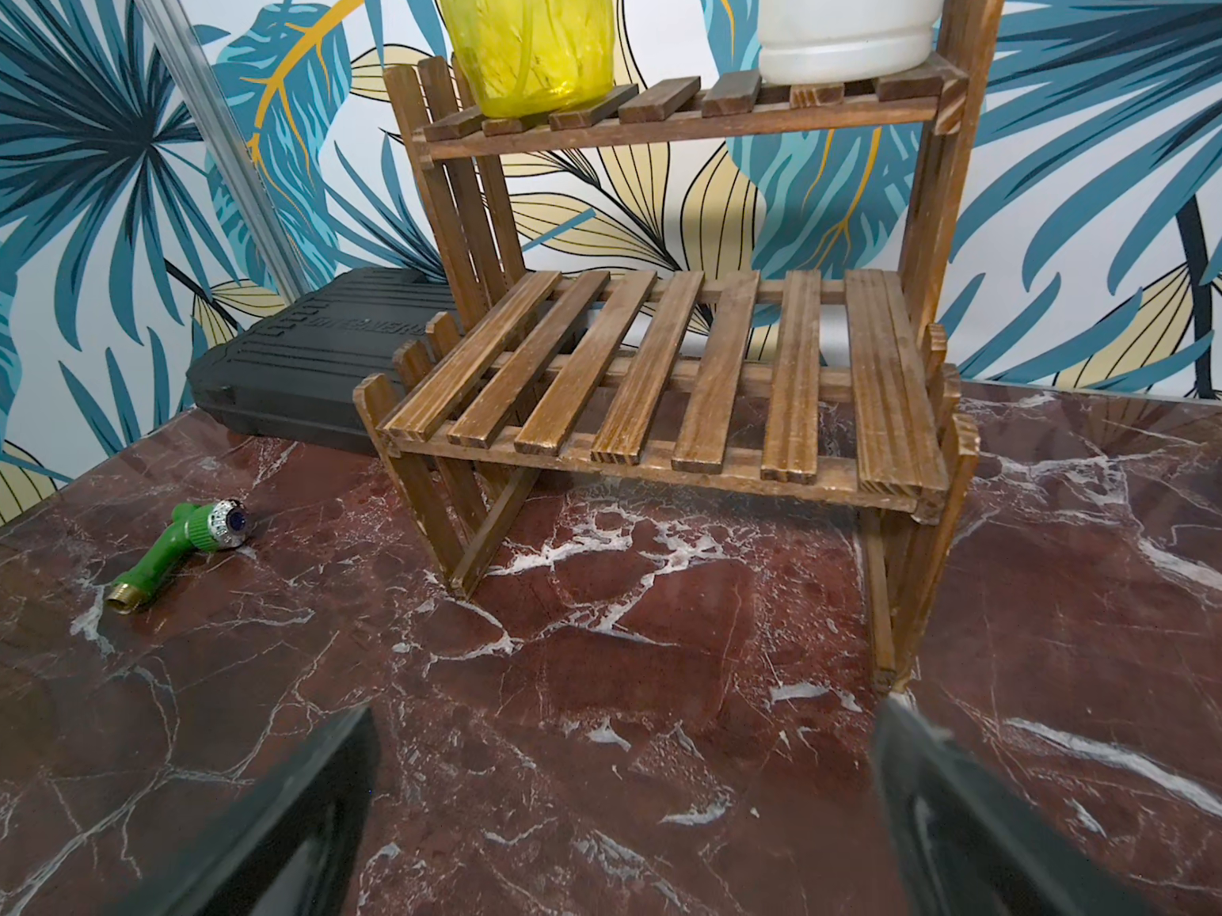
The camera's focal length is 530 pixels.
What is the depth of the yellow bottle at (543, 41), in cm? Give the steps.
Actual size: about 8.6 cm
Endpoints: (452, 41), (614, 41)
Apparent size = 614 - 452 = 162 px
Depth = focal length * actual size / apparent size = 530 * 8.6 / 162 = 28.1 cm
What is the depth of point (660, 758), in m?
0.30
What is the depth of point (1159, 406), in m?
0.46
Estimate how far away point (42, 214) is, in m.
0.58
